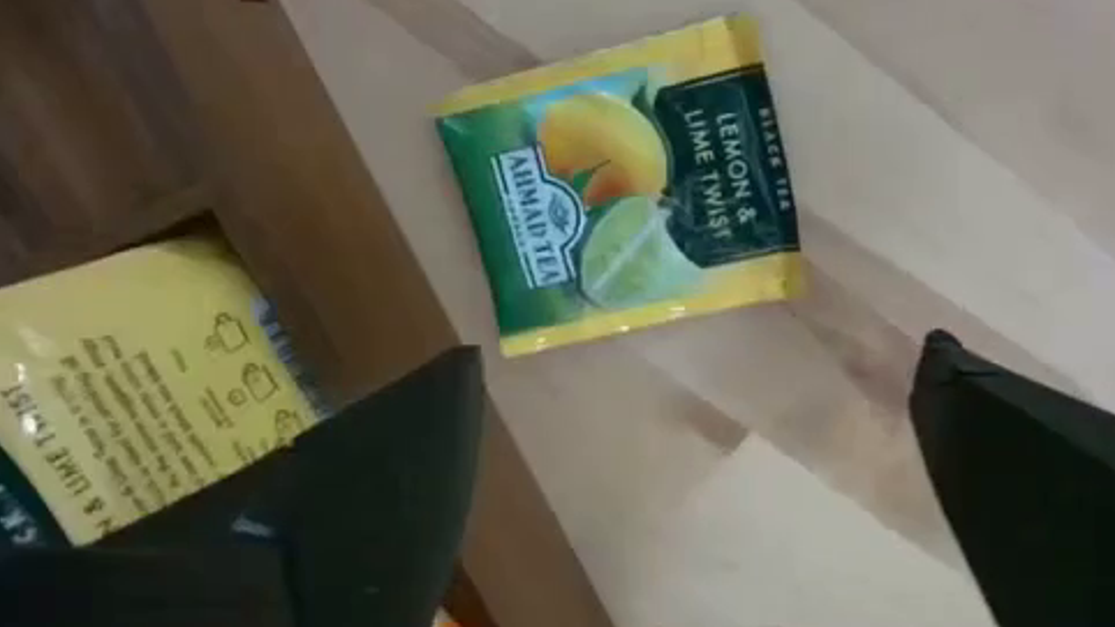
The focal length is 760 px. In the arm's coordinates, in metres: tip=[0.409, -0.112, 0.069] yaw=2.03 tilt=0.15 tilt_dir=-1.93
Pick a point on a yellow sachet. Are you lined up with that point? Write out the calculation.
Yellow sachet: pixel (105, 389)
Spot straight below the gripper: (718, 255)
Gap right in the picture ≈ -0.095 m
Gap up in the picture ≈ -0.005 m
Picture right, in the arm's axes = (cos(yaw), sin(yaw)) = (cos(2.03), sin(2.03)) = (-0.443, 0.896)
Picture up, in the arm's axes = (-sin(yaw), cos(yaw)) = (-0.896, -0.443)
Move = gap right * picture right + gap up * picture up = -0.095 * (-0.443, 0.896) + (-0.005) * (-0.896, -0.443) = (0.047, -0.083) m
Target = tip + move = (0.409, -0.112) + (0.047, -0.083) = (0.456, -0.195) m
Distance to move = sqrt(0.047^2 + (-0.083)^2) = 0.095 m
Lined up (within 0.02 m)? 0.095 >= 0.02, so no
